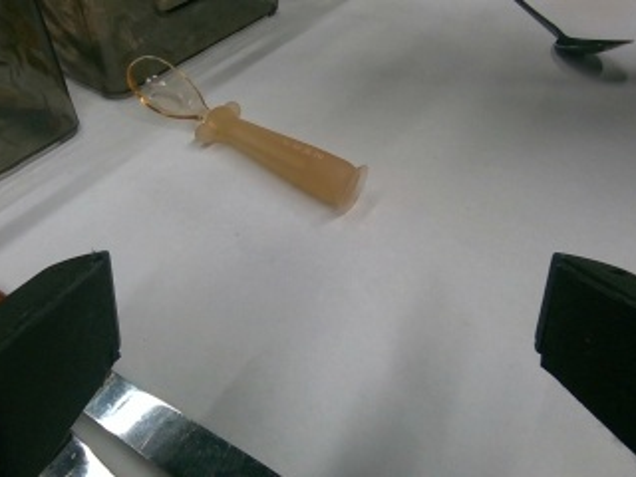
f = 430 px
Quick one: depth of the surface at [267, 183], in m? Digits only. 0.186
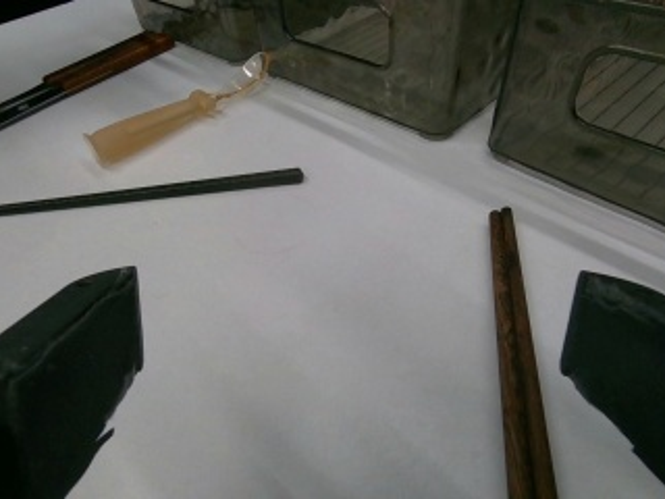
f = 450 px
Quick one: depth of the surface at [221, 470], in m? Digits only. 0.135
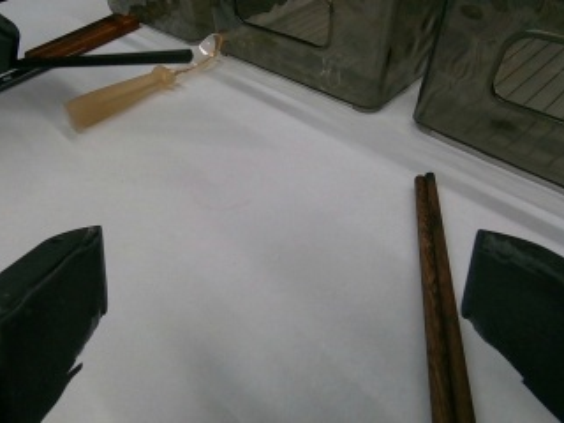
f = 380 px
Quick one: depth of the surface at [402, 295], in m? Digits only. 0.155
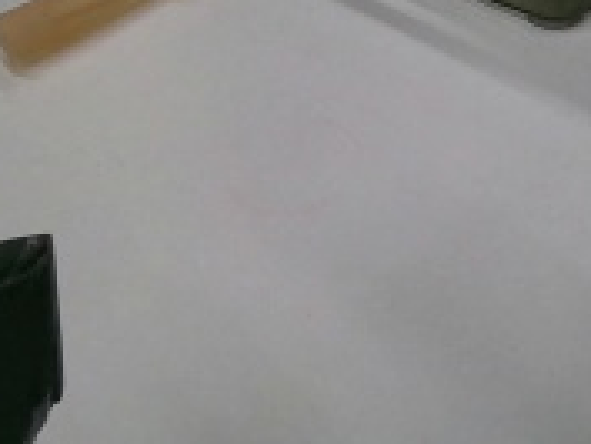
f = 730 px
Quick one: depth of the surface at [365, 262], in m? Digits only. 0.180
